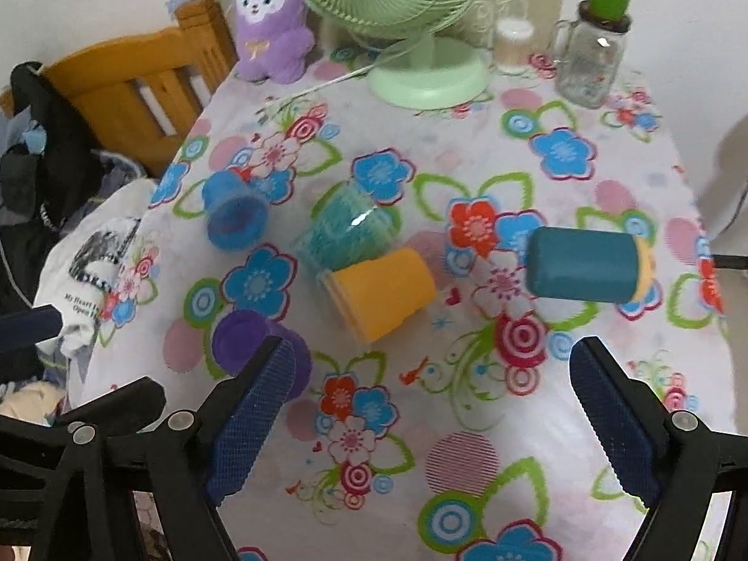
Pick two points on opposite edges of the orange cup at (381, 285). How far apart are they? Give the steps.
Physical size ~ 5.8 cm
Opposite edges: (367, 259), (402, 323)
Apparent size = sqrt((402 - 367)**2 + (323 - 259)**2) = 73 px
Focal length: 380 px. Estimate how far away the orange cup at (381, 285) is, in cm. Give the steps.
Depth = focal length * physical size / apparent size = 380 * 5.8 / 73 = 30.2 cm
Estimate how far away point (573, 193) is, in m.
0.40
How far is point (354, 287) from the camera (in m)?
0.28
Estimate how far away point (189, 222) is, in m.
0.40
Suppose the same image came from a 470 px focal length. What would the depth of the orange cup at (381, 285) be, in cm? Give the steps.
Depth = focal length * physical size / apparent size = 470 * 5.8 / 73 = 37.3 cm
